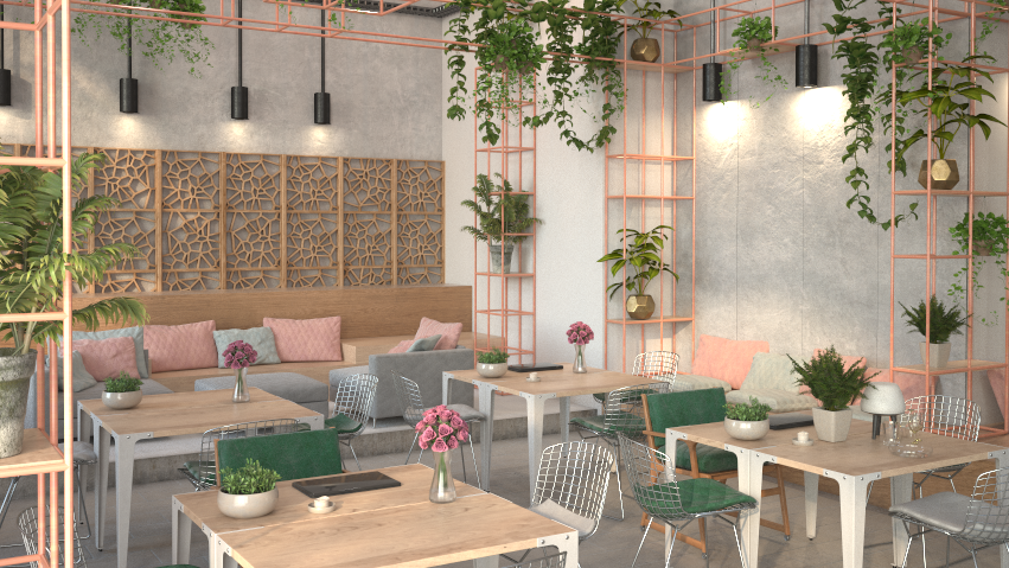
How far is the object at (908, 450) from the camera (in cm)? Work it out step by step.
Edge pixels: (889, 450), (933, 452)
Real size ≈ 22.4 cm
Size in pixels = √((933 − 889)² + (452 − 450)²) = 44 px
Focal length ≈ 1050 px
Distance from the camera = focal length × real size / size in pixels = 1050 × 22.4 / 44 = 534.5 cm
